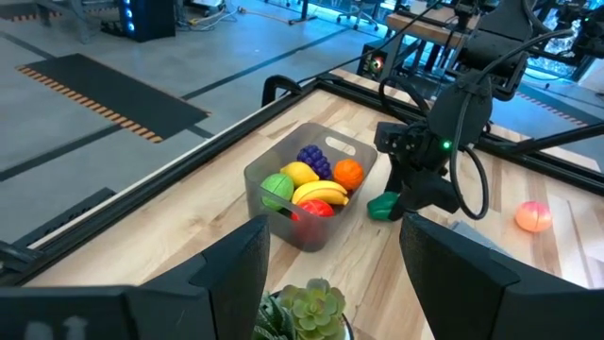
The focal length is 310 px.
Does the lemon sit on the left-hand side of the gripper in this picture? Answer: yes
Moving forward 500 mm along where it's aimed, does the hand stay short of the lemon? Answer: no
